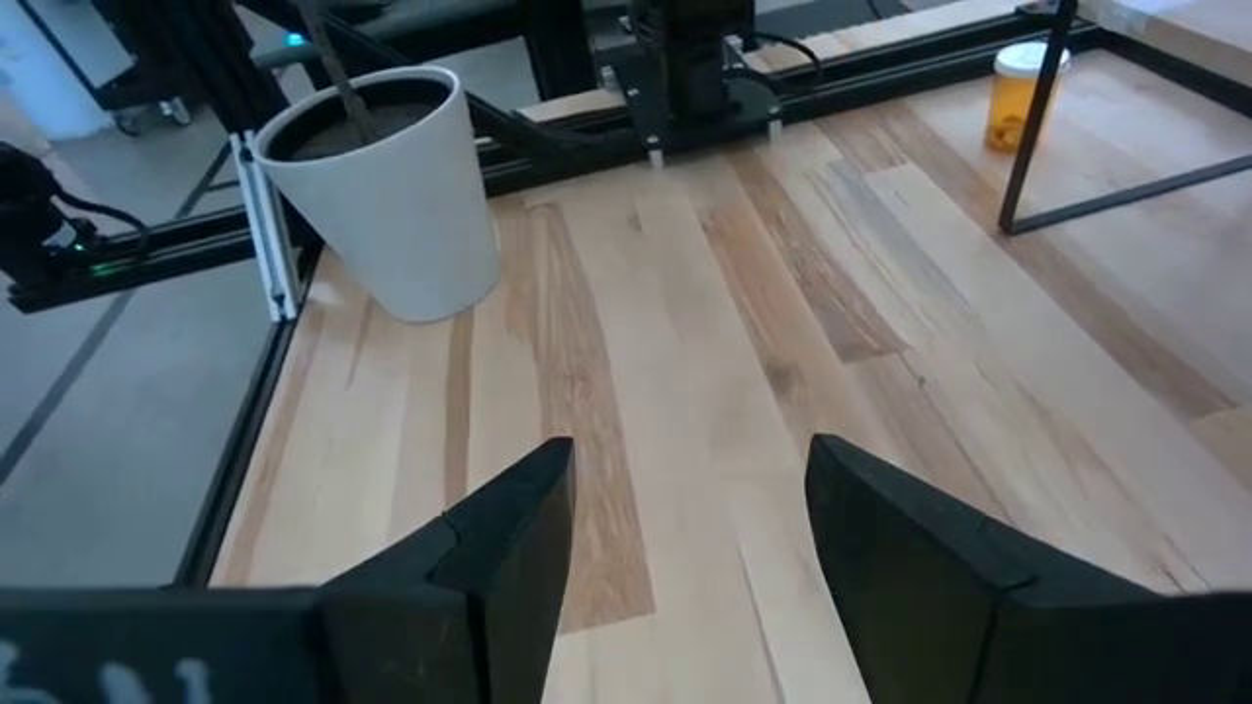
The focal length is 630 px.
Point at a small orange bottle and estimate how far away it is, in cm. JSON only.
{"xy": [1020, 59], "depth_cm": 43.8}
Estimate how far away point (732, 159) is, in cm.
54.9
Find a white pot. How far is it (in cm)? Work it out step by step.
Location: (388, 198)
Edge pixels: (308, 220), (481, 177)
Size in pixels = sqrt((481 - 308)^2 + (220 - 177)^2) = 178 px
True size: about 11.4 cm
Depth = focal length * true size / size in pixels = 630 * 11.4 / 178 = 40.3 cm
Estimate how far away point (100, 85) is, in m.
3.438
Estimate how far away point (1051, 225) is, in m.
0.414
